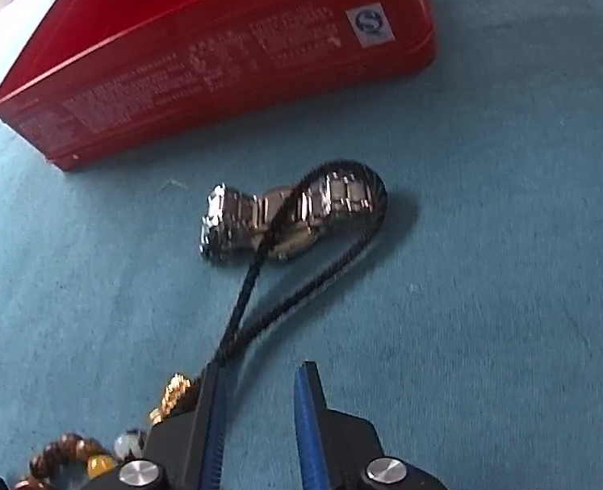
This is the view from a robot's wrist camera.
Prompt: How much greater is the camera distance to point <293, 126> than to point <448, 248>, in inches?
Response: 2.4 in.

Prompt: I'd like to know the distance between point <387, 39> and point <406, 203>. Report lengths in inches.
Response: 2.8 in.

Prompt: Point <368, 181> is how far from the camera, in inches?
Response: 6.9 in.

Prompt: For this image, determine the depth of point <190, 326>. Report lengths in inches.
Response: 7.4 in.

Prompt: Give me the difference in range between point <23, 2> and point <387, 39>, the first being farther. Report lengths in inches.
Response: 20.1 in.

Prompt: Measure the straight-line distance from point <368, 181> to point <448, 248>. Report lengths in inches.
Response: 1.5 in.

